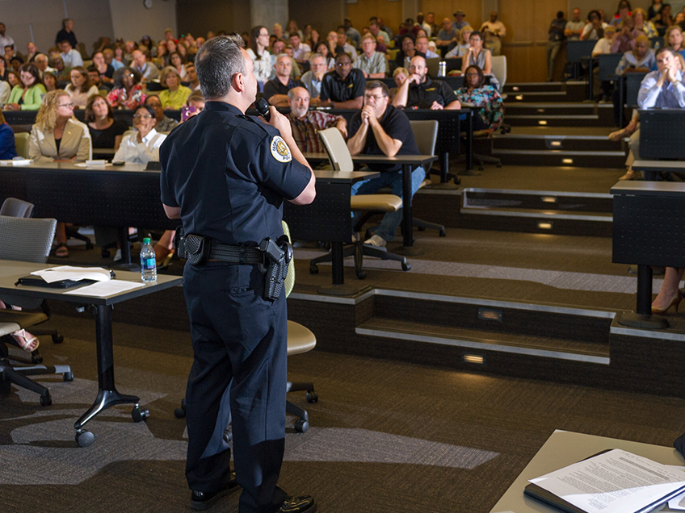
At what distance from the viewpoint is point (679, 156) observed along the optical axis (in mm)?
5525

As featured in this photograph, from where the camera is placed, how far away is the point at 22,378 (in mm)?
3844

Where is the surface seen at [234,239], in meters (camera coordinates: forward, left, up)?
(2.47, 0.35, 0.06)

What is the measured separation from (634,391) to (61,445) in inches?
105

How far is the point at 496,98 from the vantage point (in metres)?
7.73

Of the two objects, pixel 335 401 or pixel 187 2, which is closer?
pixel 335 401

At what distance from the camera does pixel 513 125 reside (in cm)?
934

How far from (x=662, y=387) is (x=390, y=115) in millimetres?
2884

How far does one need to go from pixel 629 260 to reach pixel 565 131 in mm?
4871

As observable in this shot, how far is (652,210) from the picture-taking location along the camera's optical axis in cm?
351

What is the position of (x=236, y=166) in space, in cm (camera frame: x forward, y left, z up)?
(241, 34, 29)

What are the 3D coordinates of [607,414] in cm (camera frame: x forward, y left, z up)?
(338, -122, -73)

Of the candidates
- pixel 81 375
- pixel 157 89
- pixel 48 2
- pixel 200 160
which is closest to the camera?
pixel 200 160

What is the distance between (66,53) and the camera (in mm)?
14117

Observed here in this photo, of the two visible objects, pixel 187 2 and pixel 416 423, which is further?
pixel 187 2

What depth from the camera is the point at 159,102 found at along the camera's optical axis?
7.08m

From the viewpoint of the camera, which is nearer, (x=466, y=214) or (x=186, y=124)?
(x=186, y=124)

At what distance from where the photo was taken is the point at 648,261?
3.56 m

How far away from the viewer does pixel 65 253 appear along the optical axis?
617cm

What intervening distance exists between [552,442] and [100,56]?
11.2 m

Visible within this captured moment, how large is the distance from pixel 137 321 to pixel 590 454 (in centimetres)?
401

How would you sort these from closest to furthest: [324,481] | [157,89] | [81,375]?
[324,481] < [81,375] < [157,89]

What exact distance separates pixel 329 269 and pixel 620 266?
6.37ft
